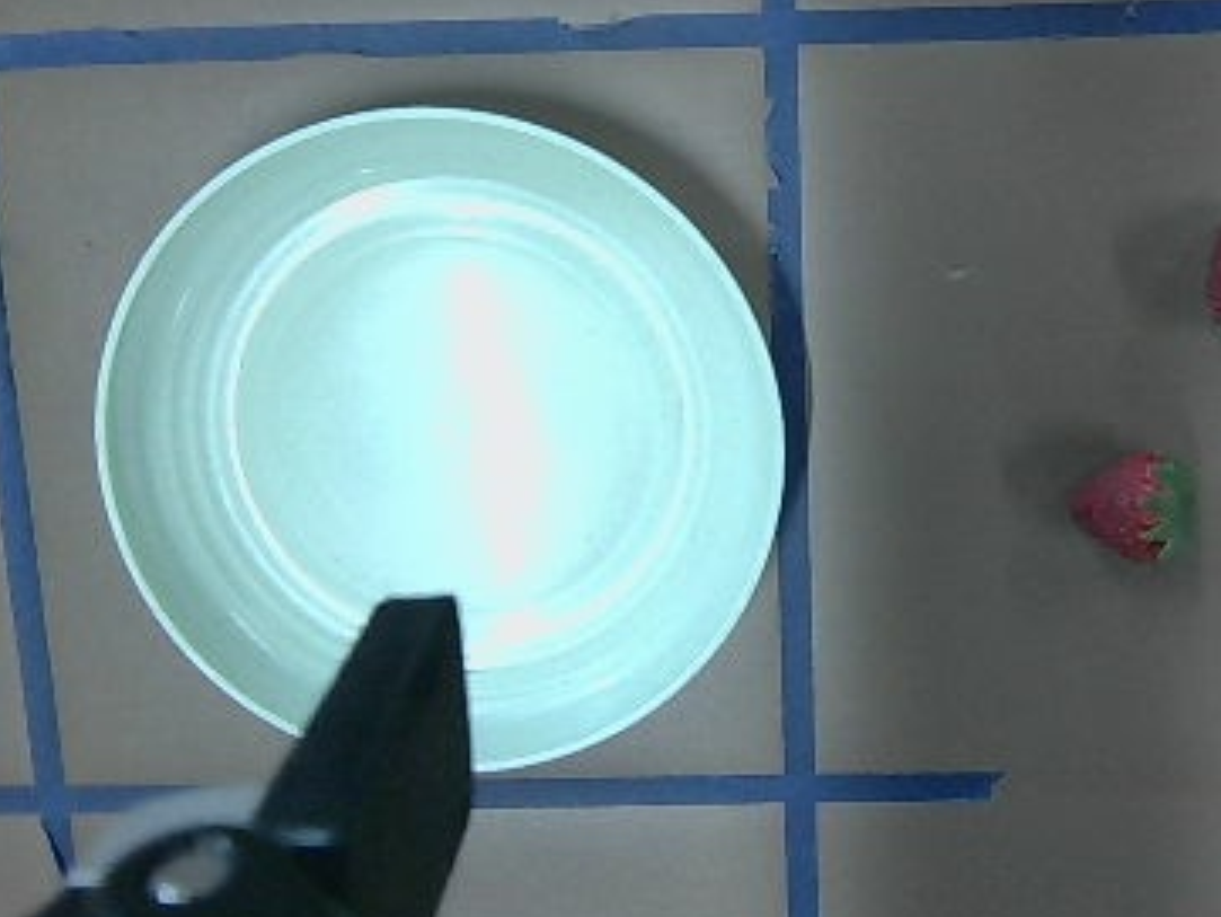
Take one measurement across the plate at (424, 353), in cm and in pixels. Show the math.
True size ~ 19.9 cm
Edges: (101, 363), (781, 501)
Size in the image = sqrt((781 - 101)**2 + (501 - 363)**2) = 694 px
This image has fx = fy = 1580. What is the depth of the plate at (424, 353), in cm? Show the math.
Distance = focal length * true size / size in the image = 1580 * 19.9 / 694 = 45.3 cm
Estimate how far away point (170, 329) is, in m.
0.456
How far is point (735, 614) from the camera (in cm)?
46.0
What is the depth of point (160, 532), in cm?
46.4
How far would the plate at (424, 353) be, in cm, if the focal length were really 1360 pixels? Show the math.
Distance = focal length * true size / size in the image = 1360 * 19.9 / 694 = 39.0 cm
